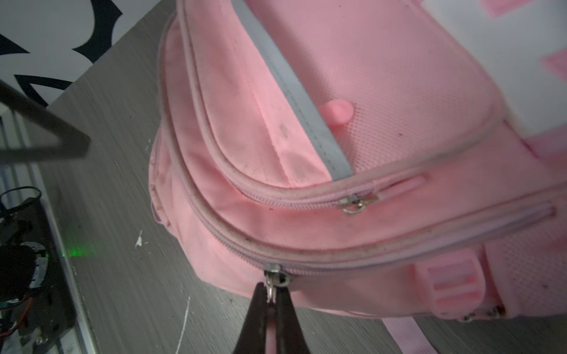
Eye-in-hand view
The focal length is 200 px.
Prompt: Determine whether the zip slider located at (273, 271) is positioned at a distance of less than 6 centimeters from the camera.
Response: No.

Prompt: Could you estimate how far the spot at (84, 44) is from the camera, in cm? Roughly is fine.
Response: 38 centimeters.

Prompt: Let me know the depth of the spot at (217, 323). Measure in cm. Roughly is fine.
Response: 21 centimeters.

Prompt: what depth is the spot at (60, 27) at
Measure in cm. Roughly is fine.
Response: 35 centimeters.

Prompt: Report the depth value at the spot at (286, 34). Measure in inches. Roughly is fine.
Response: 5 inches.

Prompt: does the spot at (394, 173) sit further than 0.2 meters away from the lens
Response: No.

